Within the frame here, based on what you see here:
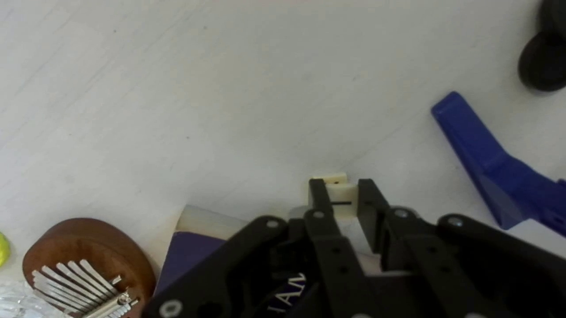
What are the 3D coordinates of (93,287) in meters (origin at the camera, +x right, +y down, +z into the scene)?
(-0.099, 0.066, 0.168)

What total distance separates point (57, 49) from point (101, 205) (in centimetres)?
8.0

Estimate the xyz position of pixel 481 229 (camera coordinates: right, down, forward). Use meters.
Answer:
(0.070, 0.024, 0.115)

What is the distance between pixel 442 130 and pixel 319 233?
0.102 metres

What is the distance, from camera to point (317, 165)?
177 mm

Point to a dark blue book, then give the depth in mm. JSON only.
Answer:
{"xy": [189, 247], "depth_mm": 149}

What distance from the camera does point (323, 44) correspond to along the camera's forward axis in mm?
153

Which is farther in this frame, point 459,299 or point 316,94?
point 316,94

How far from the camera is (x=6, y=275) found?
7.39 inches

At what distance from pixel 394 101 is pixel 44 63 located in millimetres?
166

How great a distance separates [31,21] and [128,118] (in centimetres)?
5.4

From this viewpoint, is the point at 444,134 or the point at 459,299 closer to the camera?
the point at 459,299

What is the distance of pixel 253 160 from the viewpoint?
172 mm

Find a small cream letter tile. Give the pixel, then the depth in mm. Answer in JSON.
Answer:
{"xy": [342, 210], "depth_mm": 175}

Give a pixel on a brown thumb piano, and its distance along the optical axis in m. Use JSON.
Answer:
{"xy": [84, 251], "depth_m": 0.163}

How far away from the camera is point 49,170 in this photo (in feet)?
0.542

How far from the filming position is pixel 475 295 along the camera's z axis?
0.250 ft

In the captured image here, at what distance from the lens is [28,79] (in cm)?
14.8

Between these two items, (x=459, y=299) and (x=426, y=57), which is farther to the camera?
(x=426, y=57)

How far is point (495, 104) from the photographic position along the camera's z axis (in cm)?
17.2
